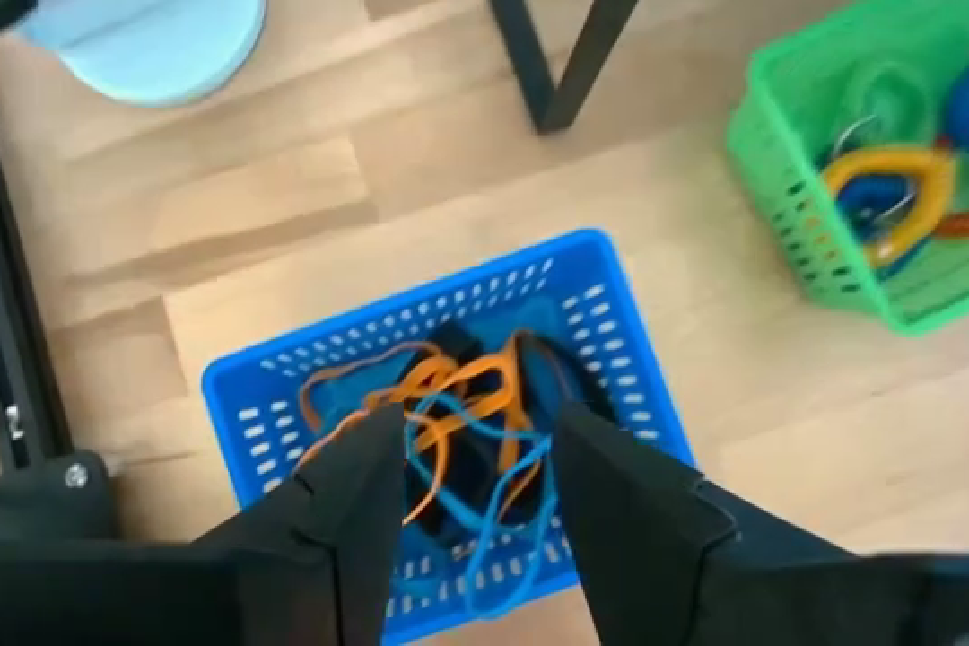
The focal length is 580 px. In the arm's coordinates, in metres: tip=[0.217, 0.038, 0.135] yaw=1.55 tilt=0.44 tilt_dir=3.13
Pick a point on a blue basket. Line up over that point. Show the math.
Blue basket: pixel (551, 289)
Going straight down, the gripper lands at: (453, 406)
Gap right in the picture ≈ 0.043 m
Gap up in the picture ≈ 0.049 m
Picture right, in the arm's axes = (cos(yaw), sin(yaw)) = (cos(1.55), sin(1.55)) = (0.021, 1.000)
Picture up, in the arm's axes = (-sin(yaw), cos(yaw)) = (-1.000, 0.021)
Move = gap right · picture right + gap up · picture up = 0.043 · (0.021, 1.000) + 0.049 · (-1.000, 0.021) = (-0.048, 0.044) m
New position = tip + move = (0.217, 0.038) + (-0.048, 0.044) = (0.169, 0.082) m
Distance to move = √((-0.048)² + 0.044²) = 0.065 m
Lined up before the move (within 0.02 m)? 0.065 ≥ 0.02, so no
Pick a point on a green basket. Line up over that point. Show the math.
Green basket: pixel (930, 34)
Going straight down, the gripper lands at: (453, 406)
Gap right in the picture ≈ 0.209 m
Gap up in the picture ≈ 0.157 m
Picture right, in the arm's axes = (cos(yaw), sin(yaw)) = (cos(1.55), sin(1.55)) = (0.021, 1.000)
Picture up, in the arm's axes = (-sin(yaw), cos(yaw)) = (-1.000, 0.021)
Move = gap right · picture right + gap up · picture up = 0.209 · (0.021, 1.000) + 0.157 · (-1.000, 0.021) = (-0.153, 0.212) m
New position = tip + move = (0.217, 0.038) + (-0.153, 0.212) = (0.064, 0.250) m
Distance to move = √((-0.153)² + 0.212²) = 0.261 m
Lined up before the move (within 0.02 m)? 0.261 ≥ 0.02, so no
